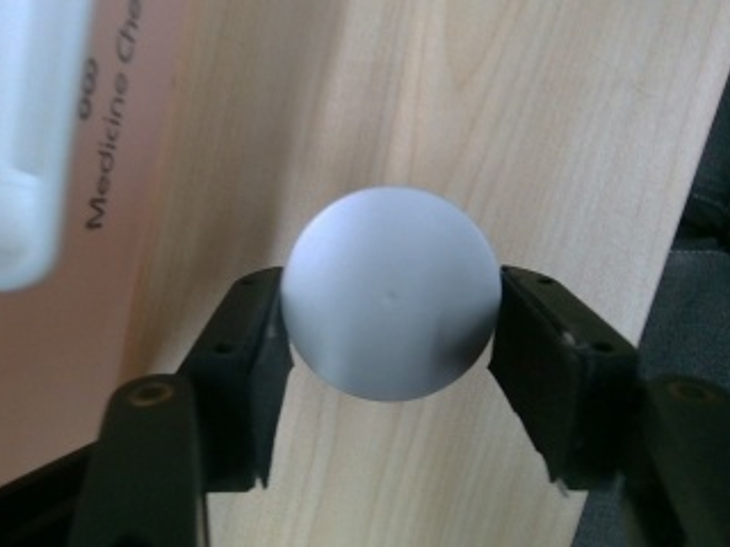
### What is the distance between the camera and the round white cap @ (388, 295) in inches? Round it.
about 4 inches

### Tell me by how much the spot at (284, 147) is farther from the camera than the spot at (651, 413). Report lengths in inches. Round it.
about 3 inches

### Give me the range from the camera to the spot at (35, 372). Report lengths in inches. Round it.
about 4 inches

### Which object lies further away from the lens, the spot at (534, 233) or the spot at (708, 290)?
the spot at (708, 290)

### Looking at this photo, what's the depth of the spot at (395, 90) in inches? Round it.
about 5 inches

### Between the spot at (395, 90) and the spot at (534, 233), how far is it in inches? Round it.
about 2 inches

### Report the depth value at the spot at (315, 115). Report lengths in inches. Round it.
about 5 inches

